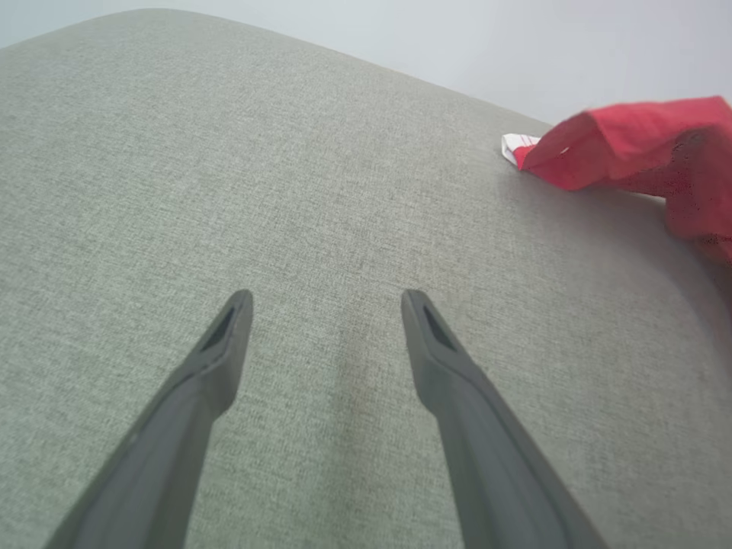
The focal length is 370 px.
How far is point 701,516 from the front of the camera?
0.485ft

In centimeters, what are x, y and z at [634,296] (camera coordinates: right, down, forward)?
(14.7, 1.3, 21.4)

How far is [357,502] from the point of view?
0.389 ft

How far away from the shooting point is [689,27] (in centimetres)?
49.6

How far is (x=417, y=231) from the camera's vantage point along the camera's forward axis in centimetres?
19.8

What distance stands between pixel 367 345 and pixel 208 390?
83 mm

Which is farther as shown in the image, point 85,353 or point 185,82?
point 185,82

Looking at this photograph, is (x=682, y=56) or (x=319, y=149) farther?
(x=682, y=56)

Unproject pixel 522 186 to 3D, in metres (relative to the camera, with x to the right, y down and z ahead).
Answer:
(0.103, -0.058, 0.259)

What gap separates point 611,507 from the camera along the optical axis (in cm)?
14.0

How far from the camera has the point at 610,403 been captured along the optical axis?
0.17 metres

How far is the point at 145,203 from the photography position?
0.16 meters

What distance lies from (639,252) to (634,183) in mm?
57

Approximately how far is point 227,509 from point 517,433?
93mm

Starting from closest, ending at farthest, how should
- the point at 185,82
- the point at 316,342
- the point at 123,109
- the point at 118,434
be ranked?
the point at 118,434 → the point at 316,342 → the point at 123,109 → the point at 185,82

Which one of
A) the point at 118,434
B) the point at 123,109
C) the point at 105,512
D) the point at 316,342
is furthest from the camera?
the point at 123,109

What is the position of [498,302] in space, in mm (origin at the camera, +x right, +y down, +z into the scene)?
(63, 14, 183)

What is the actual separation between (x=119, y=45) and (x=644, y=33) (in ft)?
2.02

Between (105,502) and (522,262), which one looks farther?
(522,262)

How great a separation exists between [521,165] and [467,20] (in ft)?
1.18

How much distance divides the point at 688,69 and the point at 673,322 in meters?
0.51

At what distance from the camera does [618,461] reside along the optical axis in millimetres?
152

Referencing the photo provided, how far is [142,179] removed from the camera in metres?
0.17
